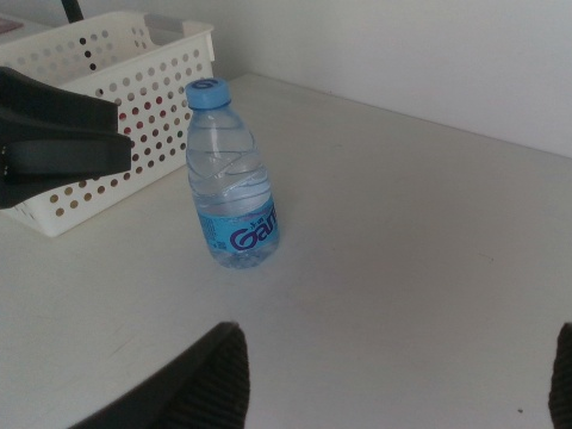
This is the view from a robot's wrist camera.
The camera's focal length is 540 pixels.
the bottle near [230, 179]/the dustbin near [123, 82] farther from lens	the dustbin
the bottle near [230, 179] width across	6.3 centimeters
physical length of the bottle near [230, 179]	16.5 centimeters
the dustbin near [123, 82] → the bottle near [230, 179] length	19.4 centimeters
